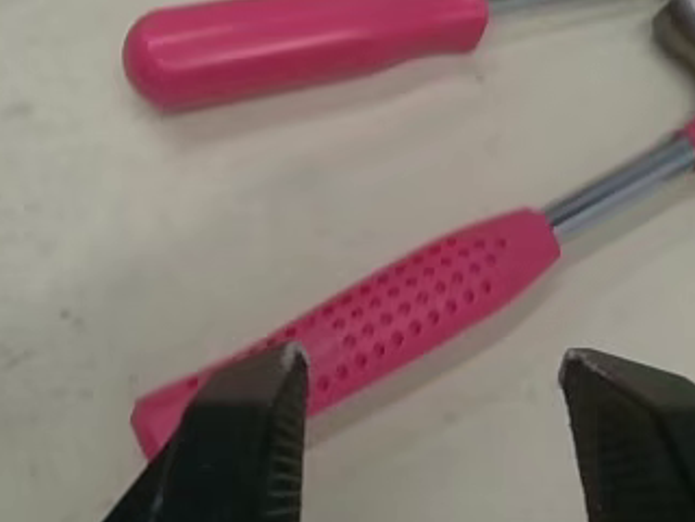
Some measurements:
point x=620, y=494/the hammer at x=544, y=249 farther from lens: hammer at x=544, y=249
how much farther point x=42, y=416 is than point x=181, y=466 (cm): 11.6
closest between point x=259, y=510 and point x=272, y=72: point x=259, y=510
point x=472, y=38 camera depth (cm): 21.8
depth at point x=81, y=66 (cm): 21.1
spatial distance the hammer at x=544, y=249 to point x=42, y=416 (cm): 11.8
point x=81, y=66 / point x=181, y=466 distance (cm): 16.4
